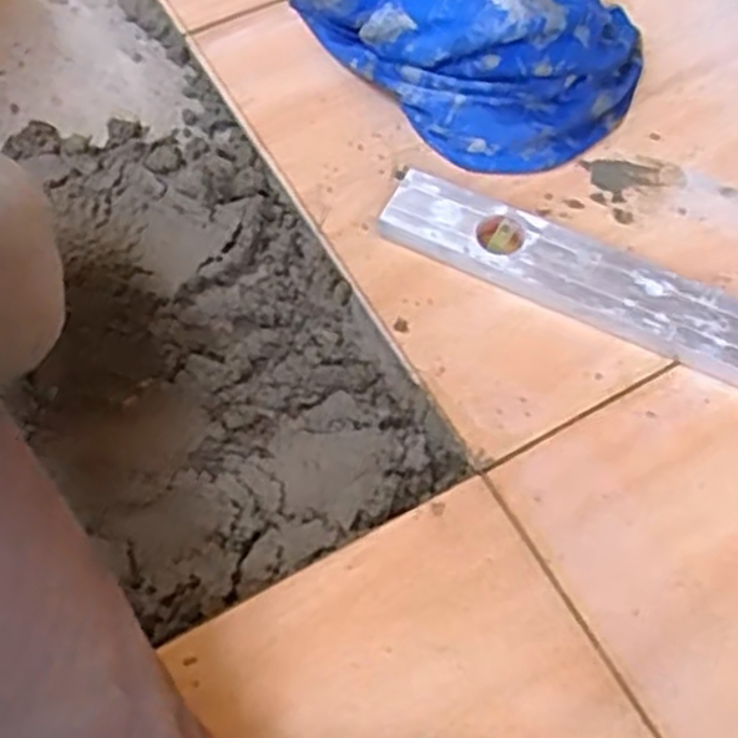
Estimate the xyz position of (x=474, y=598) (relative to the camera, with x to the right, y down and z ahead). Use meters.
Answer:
(0.051, 0.109, 0.476)

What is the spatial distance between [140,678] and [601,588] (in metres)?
0.241

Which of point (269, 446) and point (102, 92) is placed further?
point (102, 92)

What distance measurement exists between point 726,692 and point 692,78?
414 millimetres

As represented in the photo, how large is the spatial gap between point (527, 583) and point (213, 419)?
195mm

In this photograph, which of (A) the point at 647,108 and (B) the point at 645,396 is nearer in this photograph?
(B) the point at 645,396

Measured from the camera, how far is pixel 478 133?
596 mm

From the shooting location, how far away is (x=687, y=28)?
68.7 cm

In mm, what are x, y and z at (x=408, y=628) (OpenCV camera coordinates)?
(18, 121, 468)

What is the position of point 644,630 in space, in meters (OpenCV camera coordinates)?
(0.132, 0.123, 0.474)

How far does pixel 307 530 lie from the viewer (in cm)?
51.4

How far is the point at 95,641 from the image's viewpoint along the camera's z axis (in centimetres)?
31.7

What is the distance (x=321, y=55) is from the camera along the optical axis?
67.3 centimetres

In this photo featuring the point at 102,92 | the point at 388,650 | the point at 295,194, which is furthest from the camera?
the point at 102,92

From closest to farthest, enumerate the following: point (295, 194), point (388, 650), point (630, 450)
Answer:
point (388, 650) → point (630, 450) → point (295, 194)

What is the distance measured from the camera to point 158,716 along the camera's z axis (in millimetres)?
343

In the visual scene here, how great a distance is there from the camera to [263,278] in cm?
60.2

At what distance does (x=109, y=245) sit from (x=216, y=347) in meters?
0.101

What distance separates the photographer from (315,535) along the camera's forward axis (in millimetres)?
513

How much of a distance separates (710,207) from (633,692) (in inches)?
11.95

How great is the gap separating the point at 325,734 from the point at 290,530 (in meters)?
0.106

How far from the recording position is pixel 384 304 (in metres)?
0.563

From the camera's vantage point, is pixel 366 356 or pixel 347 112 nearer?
pixel 366 356
